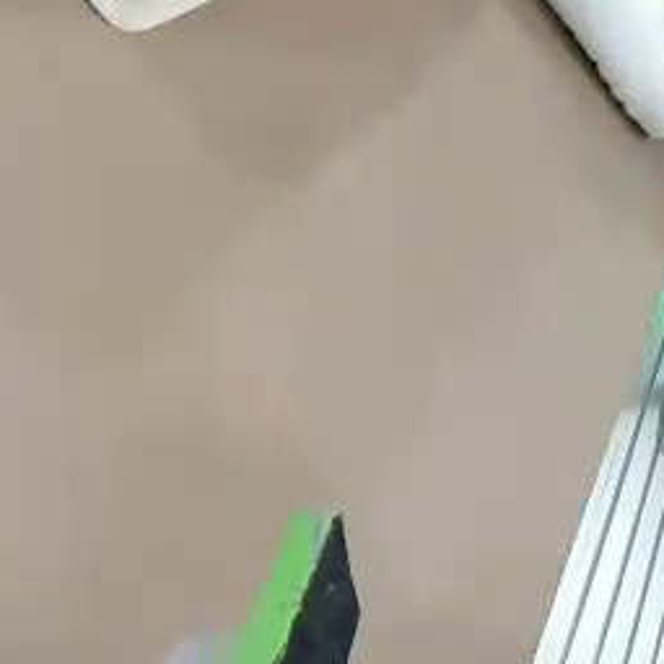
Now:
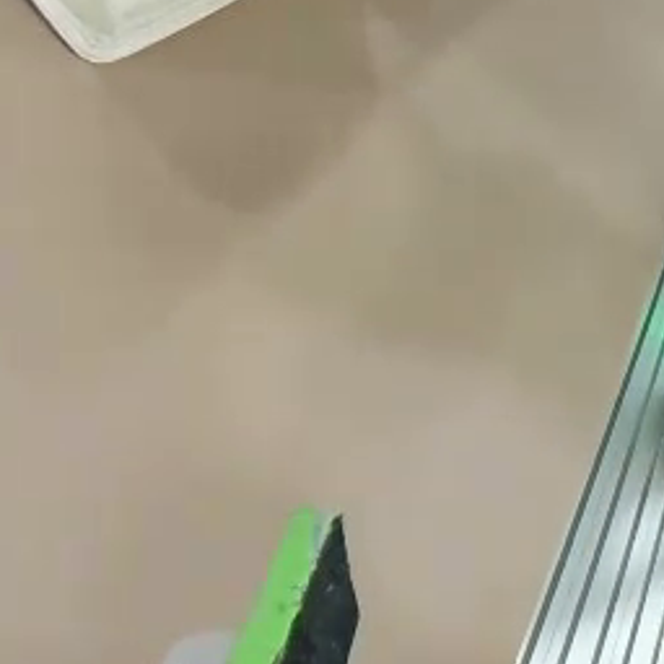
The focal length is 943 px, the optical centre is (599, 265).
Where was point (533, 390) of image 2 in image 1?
[554, 371]
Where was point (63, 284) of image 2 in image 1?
[93, 255]
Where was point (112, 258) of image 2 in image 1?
[142, 229]
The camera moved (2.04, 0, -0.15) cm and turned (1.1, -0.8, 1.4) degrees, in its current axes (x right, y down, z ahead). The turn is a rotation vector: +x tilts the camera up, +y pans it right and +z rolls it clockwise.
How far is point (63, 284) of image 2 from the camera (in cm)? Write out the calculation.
Match in image 1: (93, 255)
Lens distortion: too large to triangulate
Depth ≈ 31.1 cm
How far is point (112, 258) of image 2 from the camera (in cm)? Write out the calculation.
Match in image 1: (142, 229)
Lens distortion: too large to triangulate
Depth ≈ 33.3 cm
